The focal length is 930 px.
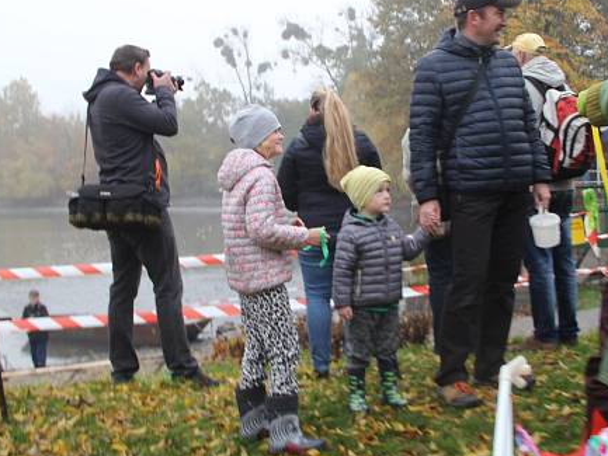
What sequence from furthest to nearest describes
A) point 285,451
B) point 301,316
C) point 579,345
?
point 301,316
point 579,345
point 285,451

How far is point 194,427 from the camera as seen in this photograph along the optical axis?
5361 mm

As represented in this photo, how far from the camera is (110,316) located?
666 centimetres

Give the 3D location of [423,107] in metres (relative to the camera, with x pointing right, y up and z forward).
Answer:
(0.65, 0.66, 5.04)

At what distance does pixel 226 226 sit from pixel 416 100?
1.26 meters

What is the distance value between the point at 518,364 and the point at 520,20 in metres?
29.2

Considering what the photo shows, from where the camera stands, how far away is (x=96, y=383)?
680cm

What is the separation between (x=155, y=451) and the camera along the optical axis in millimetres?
4939

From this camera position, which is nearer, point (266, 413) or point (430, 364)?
point (266, 413)

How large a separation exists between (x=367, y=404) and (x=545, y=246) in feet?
4.99

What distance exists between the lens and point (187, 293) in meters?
39.1

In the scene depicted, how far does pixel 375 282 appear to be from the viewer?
5202 millimetres

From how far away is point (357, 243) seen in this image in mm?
5198

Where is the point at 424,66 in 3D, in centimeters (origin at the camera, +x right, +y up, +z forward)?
(67, 89, 508)

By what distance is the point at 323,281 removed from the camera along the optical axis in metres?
6.46

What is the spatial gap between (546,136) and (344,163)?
1.37 meters

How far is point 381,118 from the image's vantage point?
39221 mm

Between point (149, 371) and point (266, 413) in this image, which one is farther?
point (149, 371)

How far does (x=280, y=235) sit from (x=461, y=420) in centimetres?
142

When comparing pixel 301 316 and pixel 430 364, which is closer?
pixel 430 364

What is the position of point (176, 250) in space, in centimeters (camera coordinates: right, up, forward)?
(-90, -16, 664)

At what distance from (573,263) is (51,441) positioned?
12.9 feet

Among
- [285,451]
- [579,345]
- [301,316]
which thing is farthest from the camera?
[301,316]
